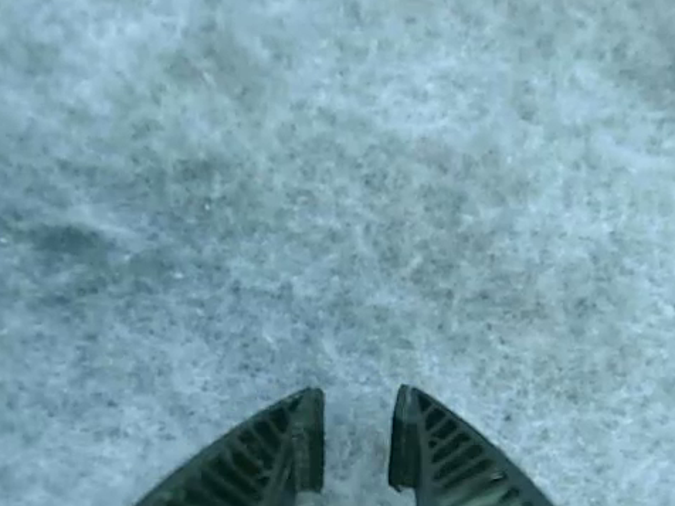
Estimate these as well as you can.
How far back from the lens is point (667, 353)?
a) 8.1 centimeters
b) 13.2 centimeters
b
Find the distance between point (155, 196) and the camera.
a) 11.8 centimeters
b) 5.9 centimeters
a
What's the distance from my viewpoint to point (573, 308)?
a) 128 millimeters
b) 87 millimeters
a
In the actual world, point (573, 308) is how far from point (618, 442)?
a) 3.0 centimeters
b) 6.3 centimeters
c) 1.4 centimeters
a
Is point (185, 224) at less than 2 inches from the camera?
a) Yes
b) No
b
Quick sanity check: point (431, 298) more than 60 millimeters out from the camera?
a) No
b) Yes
b
